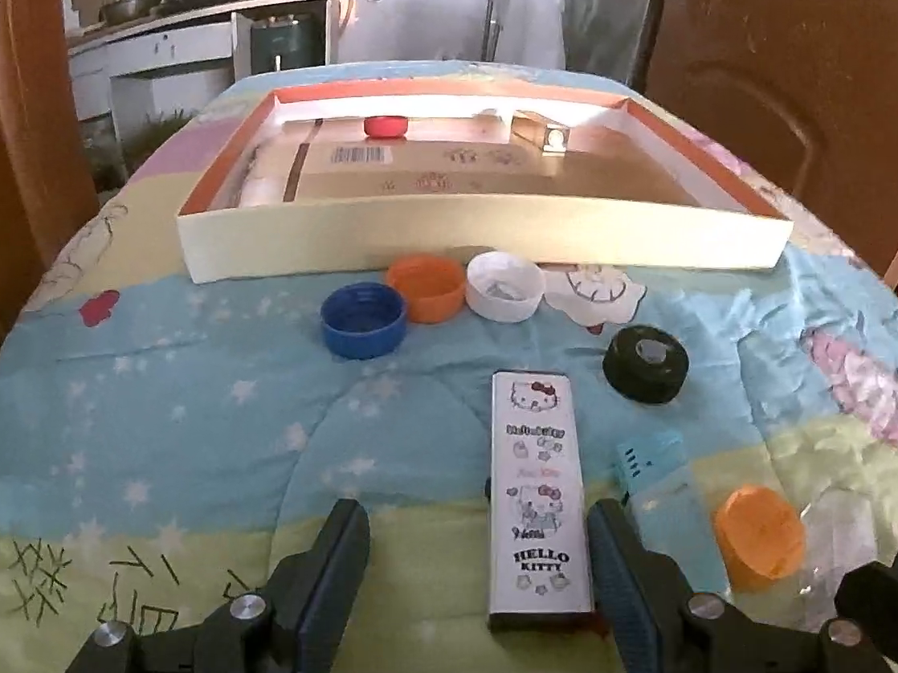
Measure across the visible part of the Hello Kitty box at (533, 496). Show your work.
True size ≈ 2.4 cm
Edges: (490, 496), (583, 496)
Apparent size = 583 - 490 = 93 px
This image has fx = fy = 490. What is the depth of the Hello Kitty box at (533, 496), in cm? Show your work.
Depth = focal length × true size / apparent size = 490 × 2.4 / 93 = 12.6 cm
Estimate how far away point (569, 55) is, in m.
1.503
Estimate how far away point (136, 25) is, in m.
0.982
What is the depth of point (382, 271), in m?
0.198
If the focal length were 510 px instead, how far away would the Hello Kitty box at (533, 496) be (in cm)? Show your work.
Depth = focal length × true size / apparent size = 510 × 2.4 / 93 = 13.2 cm
